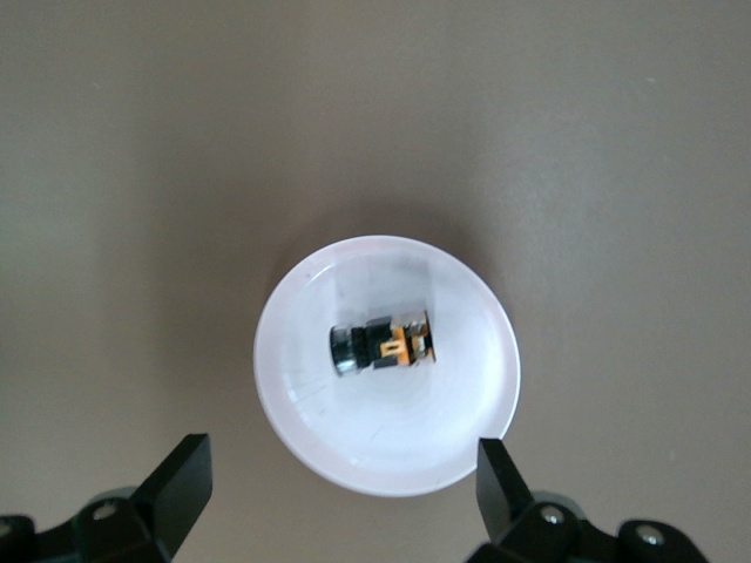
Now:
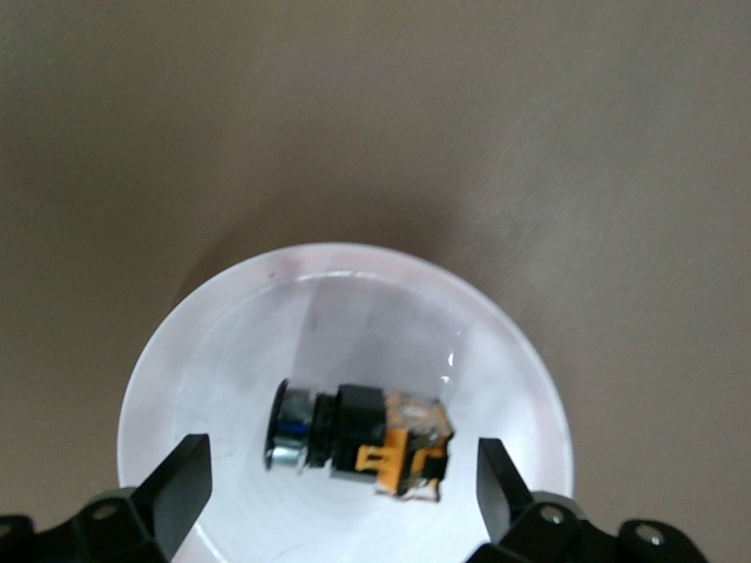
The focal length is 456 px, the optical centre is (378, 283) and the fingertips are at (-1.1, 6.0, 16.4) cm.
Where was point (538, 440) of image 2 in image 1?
[487, 309]
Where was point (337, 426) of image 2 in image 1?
[366, 339]
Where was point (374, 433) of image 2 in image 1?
[386, 335]
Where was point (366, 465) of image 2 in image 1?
[388, 353]
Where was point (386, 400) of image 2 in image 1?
[393, 319]
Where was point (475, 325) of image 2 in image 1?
[429, 260]
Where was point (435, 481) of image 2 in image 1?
[430, 349]
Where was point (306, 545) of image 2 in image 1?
[386, 426]
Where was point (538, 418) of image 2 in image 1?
[481, 297]
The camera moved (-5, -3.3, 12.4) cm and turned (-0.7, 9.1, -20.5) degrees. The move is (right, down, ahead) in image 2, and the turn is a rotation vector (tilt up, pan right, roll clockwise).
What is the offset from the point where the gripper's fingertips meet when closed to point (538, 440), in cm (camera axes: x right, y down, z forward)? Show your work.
In image 1: (487, 309)
Lens distortion: small
Without the rotation = (487, 309) rotated by (0.7, -9.1, 20.5) degrees = (400, 326)
Parallax in x = 400 − 538 = -138 px
Pixels from centre = 400 − 378 = 22 px
Depth = (focal length × move right − pixels from centre × move ahead) ÷ parallax = (456 × (-5) − 22 × 12.4) ÷ (-138) = (-2280 − 272.8) ÷ (-138) = -2552.8 ÷ (-138) = 18.5 cm
Right of the camera = (x − centre x) × depth ÷ focal length = (538 − 378) × 18.5 ÷ 456 = 6.5 cm
Down from the camera = (y − centre y) × depth ÷ focal length = (440 − 283) × 18.5 ÷ 456 = 6.4 cm
Offset = (right, down, depth) − fingertips = (6.5, 6.4, 18.5) − (-1.1, 6.0, 16.4) = (7.6, 0.4, 2.1) cm
Is that point where the fingertips would close? no
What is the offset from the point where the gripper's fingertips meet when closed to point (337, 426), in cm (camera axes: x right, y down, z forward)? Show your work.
In image 1: (366, 339)
Lens distortion: small
Without the rotation = (366, 339) rotated by (0.7, -9.1, 20.5) degrees = (276, 314)
Parallax in y = 314 − 426 = -112 px
Pixels from centre = 314 − 283 = 31 px
Depth = (focal length × move down − pixels from centre × move ahead) ÷ parallax = (456 × (-3.3) − 31 × 12.4) ÷ (-112) = (-1504.8 − 384.4) ÷ (-112) = -1889.2 ÷ (-112) = 16.9 cm
Right of the camera = (x − centre x) × depth ÷ focal length = (337 − 378) × 16.9 ÷ 456 = -1.5 cm
Down from the camera = (y − centre y) × depth ÷ focal length = (426 − 283) × 16.9 ÷ 456 = 5.3 cm
Offset = (right, down, depth) − fingertips = (-1.5, 5.3, 16.9) − (-1.1, 6.0, 16.4) = (-0.4, -0.7, 0.5) cm
Is that point where the fingertips would close? yes
